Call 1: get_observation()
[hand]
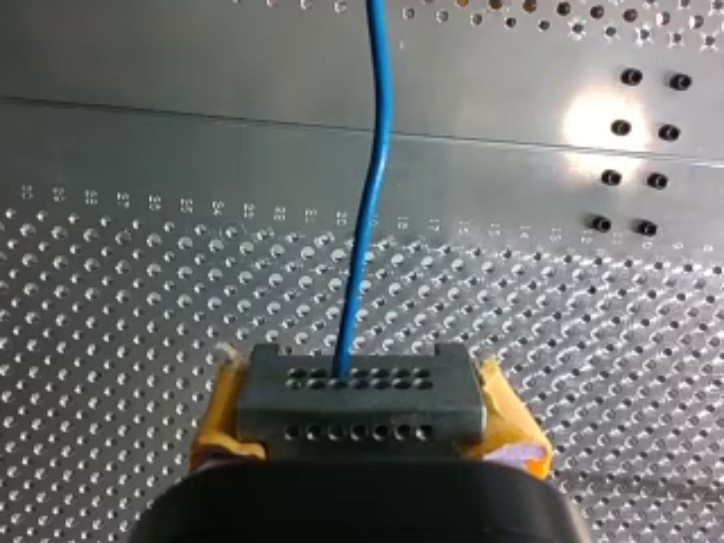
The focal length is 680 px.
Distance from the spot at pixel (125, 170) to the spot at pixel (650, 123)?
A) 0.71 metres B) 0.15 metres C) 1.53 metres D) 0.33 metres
D
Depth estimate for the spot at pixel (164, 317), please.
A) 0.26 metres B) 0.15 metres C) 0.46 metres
C
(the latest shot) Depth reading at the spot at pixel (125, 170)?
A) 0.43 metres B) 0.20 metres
A
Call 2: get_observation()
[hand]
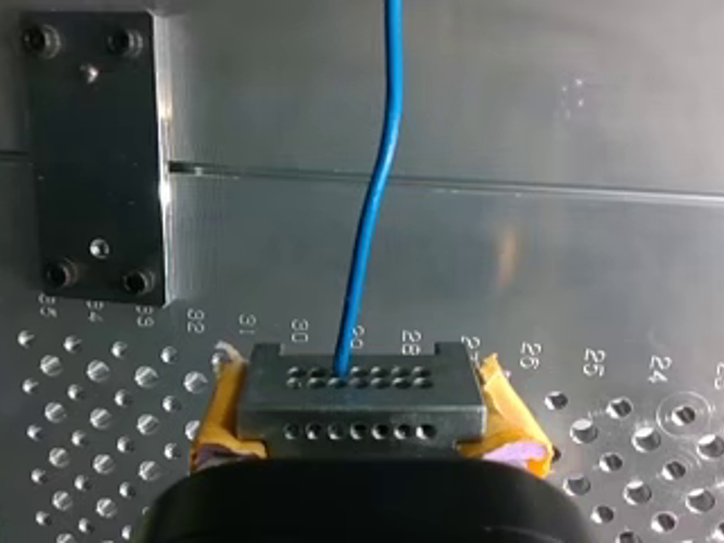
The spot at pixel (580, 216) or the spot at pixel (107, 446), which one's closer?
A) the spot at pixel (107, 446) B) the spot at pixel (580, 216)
B
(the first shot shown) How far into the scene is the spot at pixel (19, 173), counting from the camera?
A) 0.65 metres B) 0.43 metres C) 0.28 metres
B
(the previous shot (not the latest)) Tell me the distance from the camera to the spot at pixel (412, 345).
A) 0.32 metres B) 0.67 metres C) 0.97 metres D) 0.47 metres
D
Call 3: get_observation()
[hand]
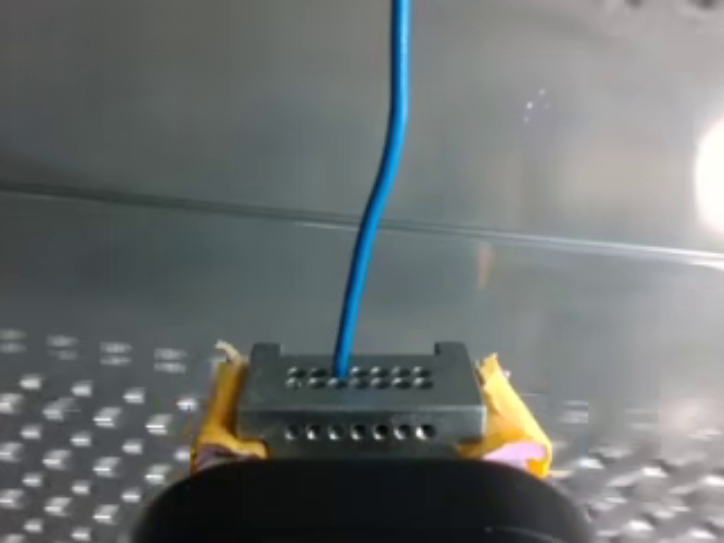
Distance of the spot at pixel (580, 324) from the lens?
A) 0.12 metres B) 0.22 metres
B
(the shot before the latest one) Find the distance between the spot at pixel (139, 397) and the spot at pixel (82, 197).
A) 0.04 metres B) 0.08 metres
B
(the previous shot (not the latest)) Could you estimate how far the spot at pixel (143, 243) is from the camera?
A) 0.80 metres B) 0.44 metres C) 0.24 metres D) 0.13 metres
C
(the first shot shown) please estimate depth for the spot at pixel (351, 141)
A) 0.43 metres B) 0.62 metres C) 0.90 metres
A
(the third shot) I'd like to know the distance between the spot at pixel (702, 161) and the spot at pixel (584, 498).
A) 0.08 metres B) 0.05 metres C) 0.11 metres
C
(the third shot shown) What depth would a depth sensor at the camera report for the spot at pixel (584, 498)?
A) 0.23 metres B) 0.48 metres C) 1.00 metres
A
